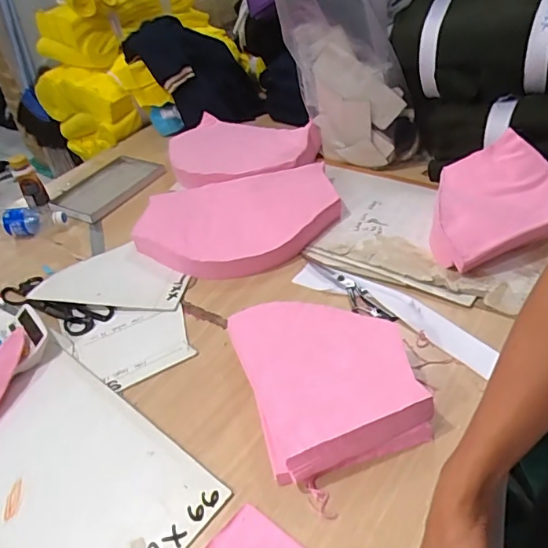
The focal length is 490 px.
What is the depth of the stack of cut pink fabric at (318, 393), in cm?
68.7
